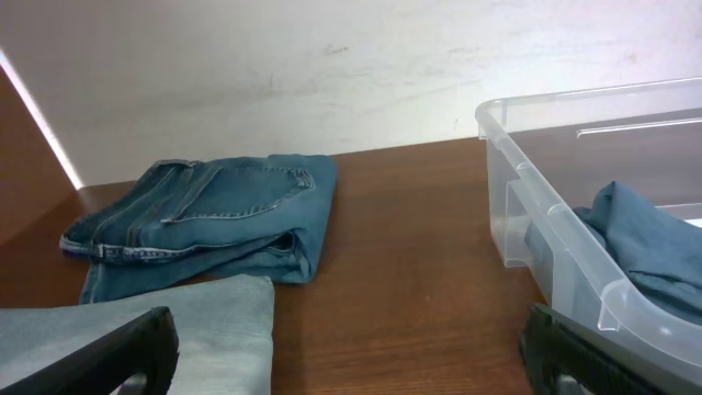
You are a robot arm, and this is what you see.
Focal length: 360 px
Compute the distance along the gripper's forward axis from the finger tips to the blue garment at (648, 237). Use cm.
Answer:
14.3 cm
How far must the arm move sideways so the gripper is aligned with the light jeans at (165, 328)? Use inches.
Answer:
left 1.8 in
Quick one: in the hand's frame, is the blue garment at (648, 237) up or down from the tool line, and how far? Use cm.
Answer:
down 6.4 cm
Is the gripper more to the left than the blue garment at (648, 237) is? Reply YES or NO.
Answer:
YES
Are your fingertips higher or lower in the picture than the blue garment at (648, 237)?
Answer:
lower
